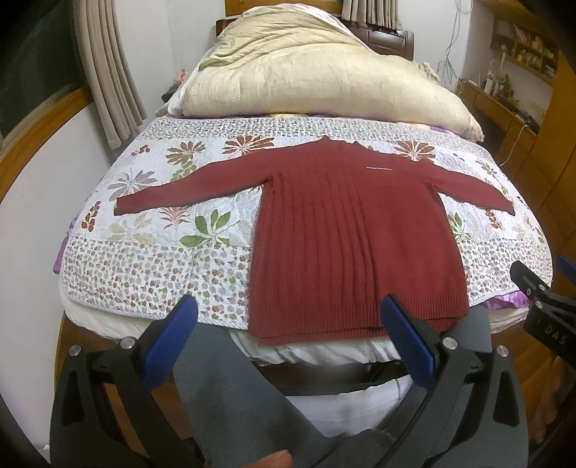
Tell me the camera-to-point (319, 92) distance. ~74.7 centimeters
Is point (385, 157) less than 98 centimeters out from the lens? yes
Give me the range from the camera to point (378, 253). ~41.6 centimeters
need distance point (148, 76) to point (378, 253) ~196.7 centimeters
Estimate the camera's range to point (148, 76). ~113.3 centimeters
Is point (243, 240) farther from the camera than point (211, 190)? no
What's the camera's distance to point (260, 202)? ~48.4 centimeters
